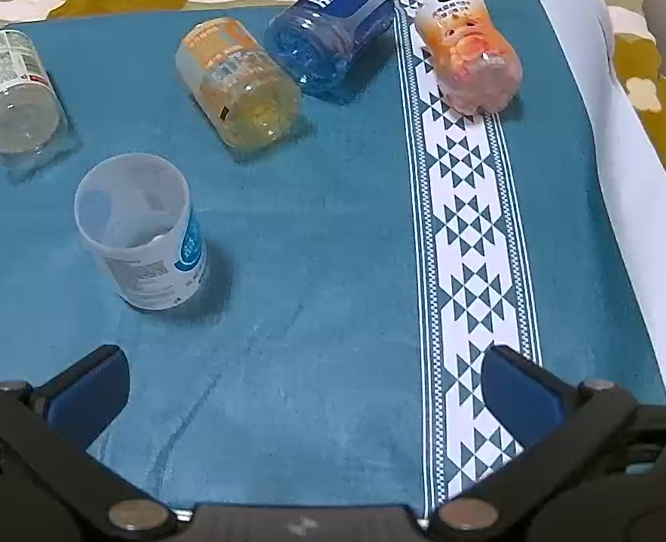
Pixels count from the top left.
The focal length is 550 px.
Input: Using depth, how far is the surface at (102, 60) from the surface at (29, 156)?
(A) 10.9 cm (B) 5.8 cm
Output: A
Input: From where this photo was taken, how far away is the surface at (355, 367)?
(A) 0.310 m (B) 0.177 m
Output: A
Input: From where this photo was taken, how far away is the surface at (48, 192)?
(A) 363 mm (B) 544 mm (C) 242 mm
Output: A
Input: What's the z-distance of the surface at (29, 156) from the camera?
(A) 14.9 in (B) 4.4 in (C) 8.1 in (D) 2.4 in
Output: A
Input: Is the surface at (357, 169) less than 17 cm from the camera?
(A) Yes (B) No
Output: B
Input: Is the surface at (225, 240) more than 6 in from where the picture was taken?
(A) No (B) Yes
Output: B
